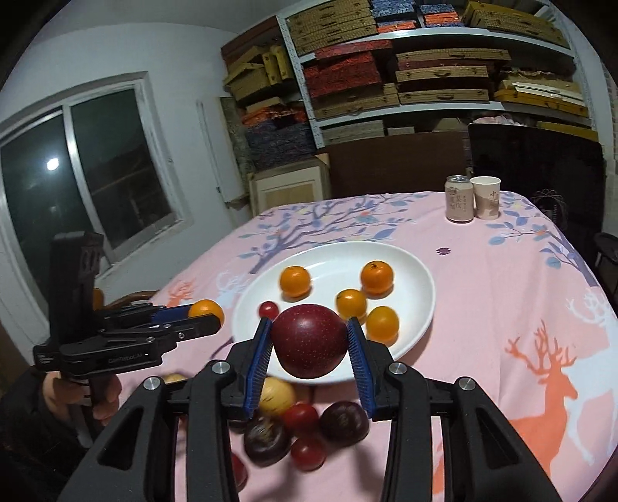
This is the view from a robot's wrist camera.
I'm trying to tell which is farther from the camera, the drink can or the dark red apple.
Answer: The drink can
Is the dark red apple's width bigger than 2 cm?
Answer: Yep
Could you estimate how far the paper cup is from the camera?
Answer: 38.1 cm
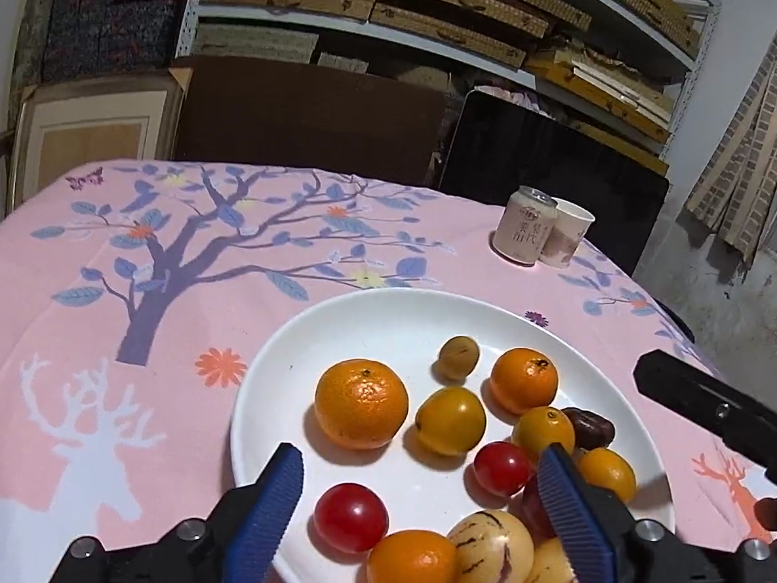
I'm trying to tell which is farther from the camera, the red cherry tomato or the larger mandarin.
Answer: The larger mandarin
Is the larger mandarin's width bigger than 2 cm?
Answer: Yep
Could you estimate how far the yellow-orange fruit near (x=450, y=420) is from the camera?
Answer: 20.0 cm
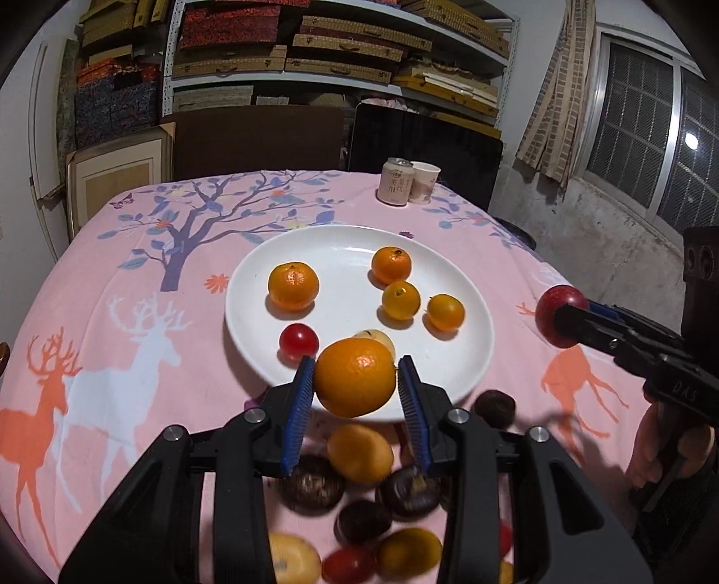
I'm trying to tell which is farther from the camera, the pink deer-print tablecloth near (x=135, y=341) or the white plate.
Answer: The white plate
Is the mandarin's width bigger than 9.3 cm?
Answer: Nope
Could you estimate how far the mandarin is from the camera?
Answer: 23.7 cm
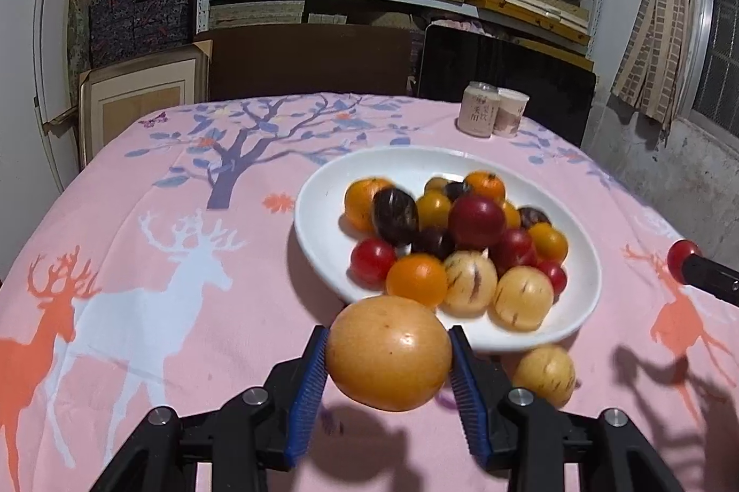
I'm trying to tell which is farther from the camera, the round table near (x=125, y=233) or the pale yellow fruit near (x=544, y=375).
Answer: The round table
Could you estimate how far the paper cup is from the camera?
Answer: 53.2 cm
